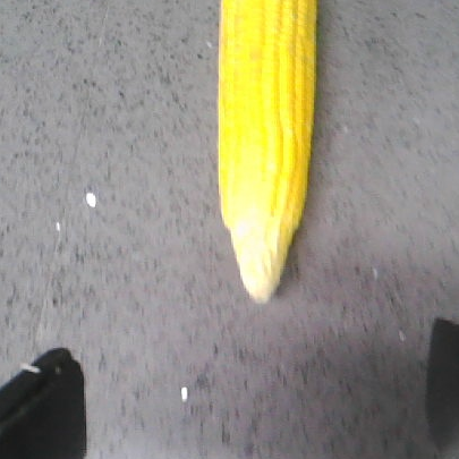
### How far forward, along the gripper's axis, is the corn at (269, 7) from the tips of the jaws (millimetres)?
199mm

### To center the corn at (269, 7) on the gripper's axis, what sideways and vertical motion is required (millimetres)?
5mm to the right, then 77mm up

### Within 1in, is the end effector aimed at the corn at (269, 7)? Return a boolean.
false

